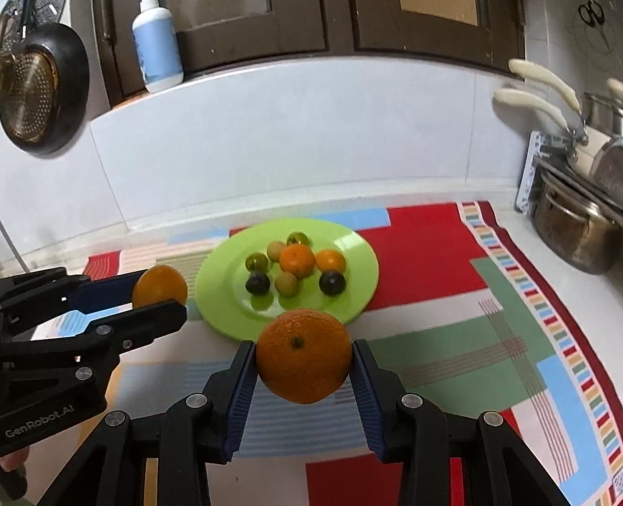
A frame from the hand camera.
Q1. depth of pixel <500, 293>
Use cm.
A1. 29.1cm

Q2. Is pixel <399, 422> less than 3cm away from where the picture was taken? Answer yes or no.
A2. no

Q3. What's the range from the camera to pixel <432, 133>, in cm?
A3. 37.7cm

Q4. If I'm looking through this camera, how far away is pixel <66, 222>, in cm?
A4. 38.2cm

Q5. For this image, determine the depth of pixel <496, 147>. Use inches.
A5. 15.4in

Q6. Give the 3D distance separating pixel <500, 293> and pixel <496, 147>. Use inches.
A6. 10.6in

